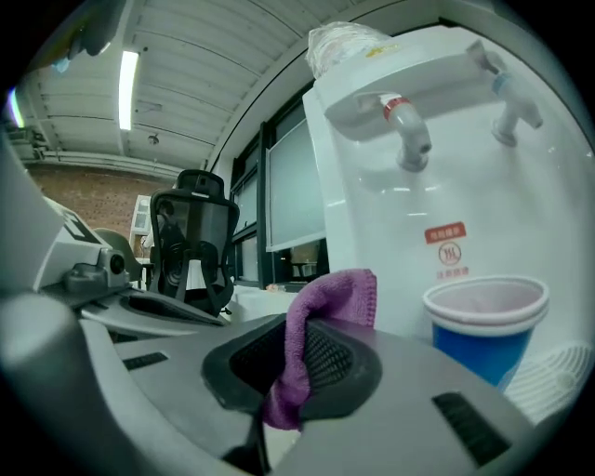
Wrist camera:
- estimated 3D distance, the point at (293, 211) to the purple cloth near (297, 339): 1.12 metres.
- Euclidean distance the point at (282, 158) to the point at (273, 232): 0.78 metres.
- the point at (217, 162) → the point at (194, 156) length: 0.61 metres.
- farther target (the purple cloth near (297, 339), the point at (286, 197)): The point at (286, 197).
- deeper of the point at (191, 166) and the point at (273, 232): The point at (191, 166).
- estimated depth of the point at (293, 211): 1.15 metres.
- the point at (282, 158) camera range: 1.32 metres.
